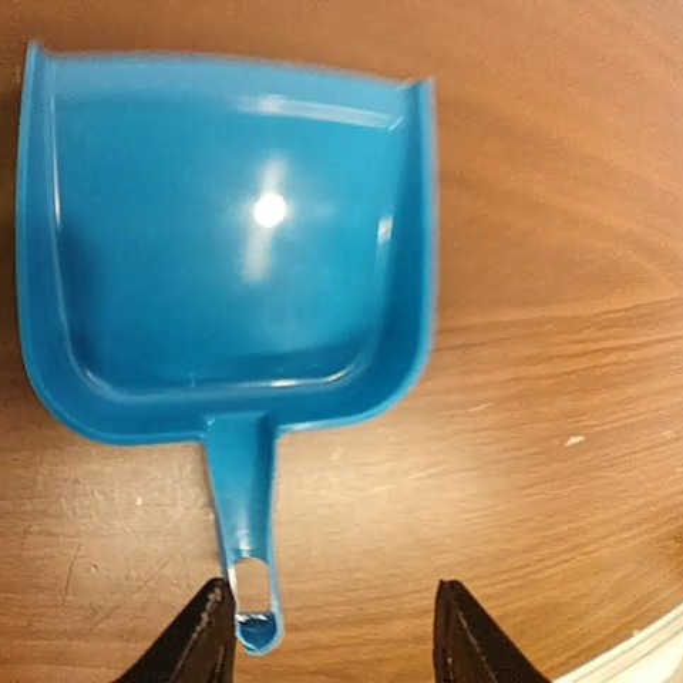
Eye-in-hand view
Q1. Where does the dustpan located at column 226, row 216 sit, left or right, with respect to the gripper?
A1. left

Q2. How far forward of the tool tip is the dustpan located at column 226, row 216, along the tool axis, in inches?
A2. 3.1

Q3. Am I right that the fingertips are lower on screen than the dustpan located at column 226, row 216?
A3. yes

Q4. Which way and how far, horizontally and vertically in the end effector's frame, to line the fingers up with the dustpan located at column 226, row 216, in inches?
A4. left: 1.3, up: 2.7

